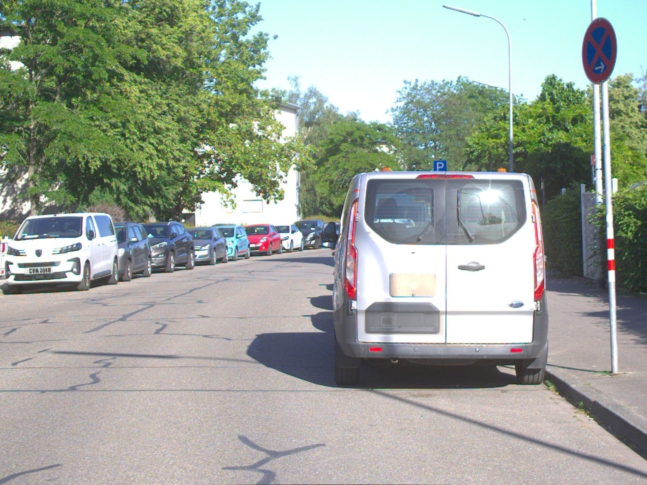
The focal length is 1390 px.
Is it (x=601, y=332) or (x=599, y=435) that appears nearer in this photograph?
(x=599, y=435)

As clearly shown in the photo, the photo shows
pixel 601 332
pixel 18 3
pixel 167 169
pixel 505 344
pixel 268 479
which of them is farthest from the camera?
pixel 167 169

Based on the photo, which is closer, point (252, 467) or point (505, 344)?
point (252, 467)

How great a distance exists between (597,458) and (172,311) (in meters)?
14.8

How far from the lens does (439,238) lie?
1207 cm

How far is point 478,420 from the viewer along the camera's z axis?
420 inches

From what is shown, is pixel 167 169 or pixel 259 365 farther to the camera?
pixel 167 169

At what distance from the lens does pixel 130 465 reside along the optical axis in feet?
29.0

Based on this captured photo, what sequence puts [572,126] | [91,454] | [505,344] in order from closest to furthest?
[91,454], [505,344], [572,126]

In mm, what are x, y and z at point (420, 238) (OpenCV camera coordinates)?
(837, -37, 11982)

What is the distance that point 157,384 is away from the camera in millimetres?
13100

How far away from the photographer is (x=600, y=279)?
27.9m

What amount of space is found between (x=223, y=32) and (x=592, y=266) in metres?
46.7

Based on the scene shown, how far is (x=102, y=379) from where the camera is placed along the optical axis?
44.6ft

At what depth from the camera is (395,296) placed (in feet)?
39.6

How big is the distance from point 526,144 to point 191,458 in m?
43.2

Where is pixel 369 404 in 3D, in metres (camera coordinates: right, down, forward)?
(0.39, 1.36, 11.72)

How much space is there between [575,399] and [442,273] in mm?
1605

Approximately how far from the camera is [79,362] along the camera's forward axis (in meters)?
15.1

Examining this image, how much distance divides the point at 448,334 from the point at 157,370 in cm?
365

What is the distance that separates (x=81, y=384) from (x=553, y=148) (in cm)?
3869

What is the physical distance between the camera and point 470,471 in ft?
27.9

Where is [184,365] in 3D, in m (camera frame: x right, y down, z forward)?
(-1.49, 1.31, 14.80)
